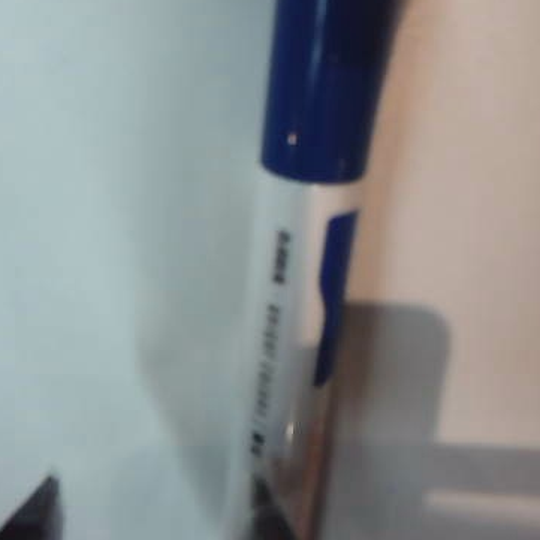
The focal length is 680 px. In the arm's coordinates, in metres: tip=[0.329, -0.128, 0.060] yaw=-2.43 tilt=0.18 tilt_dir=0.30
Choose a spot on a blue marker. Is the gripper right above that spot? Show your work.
Blue marker: at (323, 186)
Where the gripper would land: (195, 379)
Gap right in the image ≈ 0.020 m
Gap up in the image ≈ 0.043 m
Image right, in the arm's axes = (cos(yaw), sin(yaw)) = (cos(-2.43), sin(-2.43)) = (-0.757, -0.653)
Image up, in the arm's axes = (-sin(yaw), cos(yaw)) = (0.653, -0.757)
Move = gap right × image right + gap up × image up = 0.020 × (-0.757, -0.653) + 0.043 × (0.653, -0.757) = (0.013, -0.046) m
New position = tip + move = (0.329, -0.128) + (0.013, -0.046) = (0.342, -0.174) m
Distance to move = √(0.013² + (-0.046)²) = 0.048 m
Lined up (within 0.02 m)? 0.048 ≥ 0.02, so no
